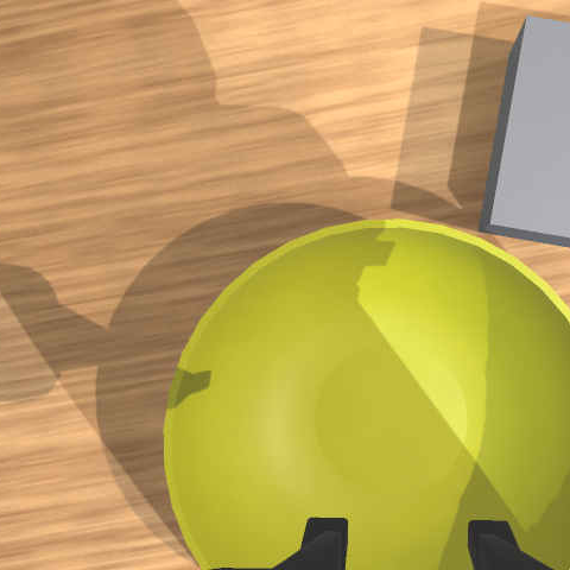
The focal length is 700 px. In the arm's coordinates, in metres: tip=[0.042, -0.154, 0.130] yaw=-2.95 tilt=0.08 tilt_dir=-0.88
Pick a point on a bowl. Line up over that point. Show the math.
Bowl: at (388, 405)
Going straight down, the gripper lands at: (407, 415)
Gap right in the picture ≈ -0.008 m
Gap up in the picture ≈ 0.004 m
Picture right, in the arm's axes = (cos(yaw), sin(yaw)) = (cos(-2.95), sin(-2.95)) = (-0.982, -0.190)
Picture up, in the arm's axes = (-sin(yaw), cos(yaw)) = (0.190, -0.982)
Move = gap right * picture right + gap up * picture up = -0.008 * (-0.982, -0.190) + 0.004 * (0.190, -0.982) = (0.009, -0.002) m
New position = tip + move = (0.042, -0.154) + (0.009, -0.002) = (0.051, -0.156) m
Distance to move = sqrt(0.009^2 + (-0.002)^2) = 0.009 m
Lined up before the move (within 0.02 m)? 0.009 < 0.02, so yes
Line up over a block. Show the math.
Block: at (564, 134)
Going straight down, the gripper lands at: (407, 415)
Gap right in the picture ≈ 0.054 m
Gap up in the picture ≈ 0.112 m
Picture right, in the arm's axes = (cos(yaw), sin(yaw)) = (cos(-2.95), sin(-2.95)) = (-0.982, -0.190)
Picture up, in the arm's axes = (-sin(yaw), cos(yaw)) = (0.190, -0.982)
Move = gap right * picture right + gap up * picture up = 0.054 * (-0.982, -0.190) + 0.112 * (0.190, -0.982) = (-0.032, -0.120) m
New position = tip + move = (0.042, -0.154) + (-0.032, -0.120) = (0.010, -0.274) m
Distance to move = sqrt((-0.032)^2 + (-0.120)^2) = 0.124 m
Lined up before the move (within 0.02 m)? 0.124 >= 0.02, so no
